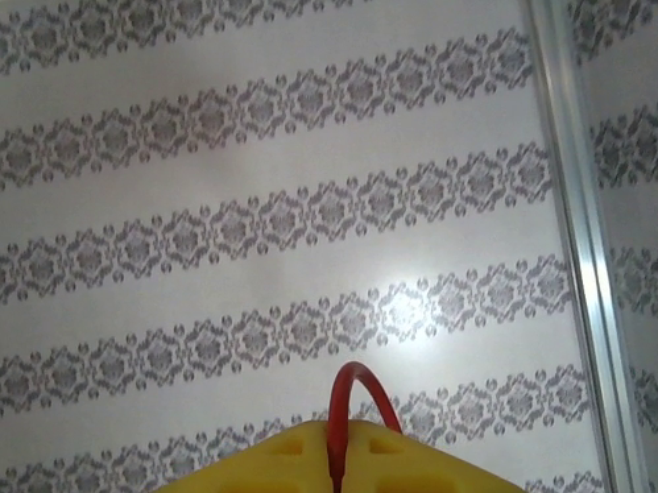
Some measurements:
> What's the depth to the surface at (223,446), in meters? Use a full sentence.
Along the camera's viewing axis, the surface at (223,446) is 0.624 m out.
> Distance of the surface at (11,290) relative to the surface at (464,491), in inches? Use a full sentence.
Measured in 3D, the distance from the surface at (464,491) to the surface at (11,290) is 26.8 in.
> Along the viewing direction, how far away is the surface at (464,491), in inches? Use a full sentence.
The surface at (464,491) has a depth from the camera of 2.6 in.
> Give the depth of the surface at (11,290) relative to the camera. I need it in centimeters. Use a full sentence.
From the lens, the surface at (11,290) is about 61.8 cm away.
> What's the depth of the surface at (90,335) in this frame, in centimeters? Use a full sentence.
The camera sees the surface at (90,335) at a depth of 61.9 cm.
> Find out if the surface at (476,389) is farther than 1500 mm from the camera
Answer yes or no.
no
